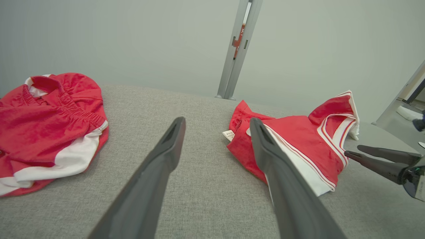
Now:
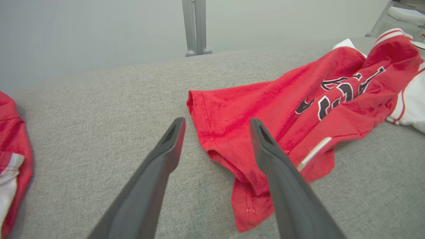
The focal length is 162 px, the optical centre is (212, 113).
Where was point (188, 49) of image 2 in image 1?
[218, 94]
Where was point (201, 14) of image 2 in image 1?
[236, 72]
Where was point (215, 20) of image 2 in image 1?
[245, 78]
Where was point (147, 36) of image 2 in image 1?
[190, 75]
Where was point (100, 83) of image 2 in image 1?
[159, 97]
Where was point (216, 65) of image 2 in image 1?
hidden
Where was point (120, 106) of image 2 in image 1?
[173, 115]
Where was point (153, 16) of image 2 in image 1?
[201, 63]
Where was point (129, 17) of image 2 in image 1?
[183, 59]
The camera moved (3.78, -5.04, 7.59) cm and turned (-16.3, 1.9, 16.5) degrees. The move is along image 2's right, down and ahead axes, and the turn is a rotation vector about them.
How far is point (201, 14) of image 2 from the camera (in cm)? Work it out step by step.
Same point in image 1: (236, 72)
Lens distortion: small
Without the rotation = (236, 72) rotated by (16.3, -1.9, -16.5) degrees = (212, 13)
Disparity in x = 212 - 201 = 11 px
Pixels from centre = 212 - 212 = 0 px
Depth = (focal length * move right - pixels from centre * move ahead) / disparity = (162 * 3.78 - 0 * 7.59) / 11 = (612.36 - 0) / 11 = 612.36 / 11 = 55.7 cm
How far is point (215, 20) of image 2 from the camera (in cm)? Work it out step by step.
Same point in image 1: (245, 78)
Lens distortion: small
Without the rotation = (245, 78) rotated by (16.3, -1.9, -16.5) degrees = (223, 18)
Disparity in x = 223 - 215 = 8 px, too small to triangulate
Depth ~ 59.1 cm
